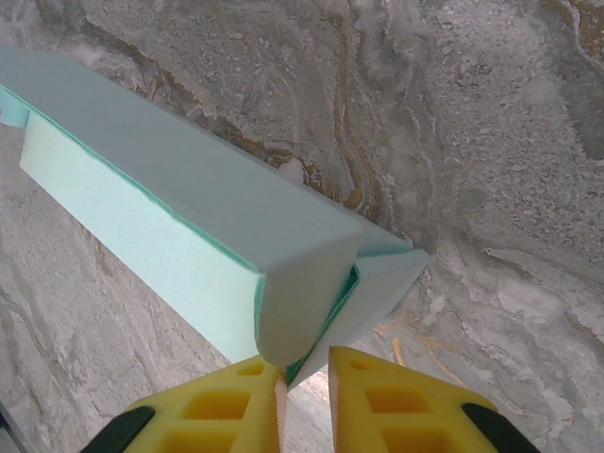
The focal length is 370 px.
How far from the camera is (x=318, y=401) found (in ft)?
0.646

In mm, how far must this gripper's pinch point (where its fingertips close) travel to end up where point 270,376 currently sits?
20

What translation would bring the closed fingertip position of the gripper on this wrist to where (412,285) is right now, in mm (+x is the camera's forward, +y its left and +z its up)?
(87, -53, 7)

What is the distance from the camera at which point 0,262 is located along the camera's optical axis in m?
0.341

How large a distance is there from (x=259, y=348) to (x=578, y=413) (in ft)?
0.486

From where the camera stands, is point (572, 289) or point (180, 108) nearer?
point (572, 289)

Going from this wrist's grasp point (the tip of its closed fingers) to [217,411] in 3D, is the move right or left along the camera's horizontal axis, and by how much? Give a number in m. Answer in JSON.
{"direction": "left", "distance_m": 0.018}

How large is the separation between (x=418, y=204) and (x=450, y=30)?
0.087 metres

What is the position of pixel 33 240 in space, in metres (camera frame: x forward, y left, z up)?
(0.322, 0.238, -0.012)

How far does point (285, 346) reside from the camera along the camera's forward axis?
0.085 metres

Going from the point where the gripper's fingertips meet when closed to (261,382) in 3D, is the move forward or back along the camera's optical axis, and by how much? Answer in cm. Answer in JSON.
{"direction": "back", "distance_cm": 2.1}

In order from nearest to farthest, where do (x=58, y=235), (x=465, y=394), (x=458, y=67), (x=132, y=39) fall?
(x=465, y=394) < (x=458, y=67) < (x=132, y=39) < (x=58, y=235)

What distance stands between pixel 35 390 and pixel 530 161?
392 millimetres

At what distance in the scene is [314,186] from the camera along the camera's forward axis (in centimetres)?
20.7

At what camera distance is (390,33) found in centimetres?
19.4

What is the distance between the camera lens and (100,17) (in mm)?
303

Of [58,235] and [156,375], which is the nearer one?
[156,375]

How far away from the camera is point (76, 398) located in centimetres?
28.2

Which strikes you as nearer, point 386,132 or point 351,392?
point 351,392

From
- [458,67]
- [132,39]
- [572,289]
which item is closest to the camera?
[572,289]

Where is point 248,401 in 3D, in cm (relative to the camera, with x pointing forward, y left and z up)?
(6.8, 1.0, -3.2)

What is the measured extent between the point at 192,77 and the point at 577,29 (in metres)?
0.218

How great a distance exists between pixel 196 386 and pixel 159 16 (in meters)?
0.288

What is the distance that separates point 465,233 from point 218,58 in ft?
0.622

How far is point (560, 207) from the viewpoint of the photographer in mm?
156

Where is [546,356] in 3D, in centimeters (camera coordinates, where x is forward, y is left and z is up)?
(15.4, -10.3, -5.5)

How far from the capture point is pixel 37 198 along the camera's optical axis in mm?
323
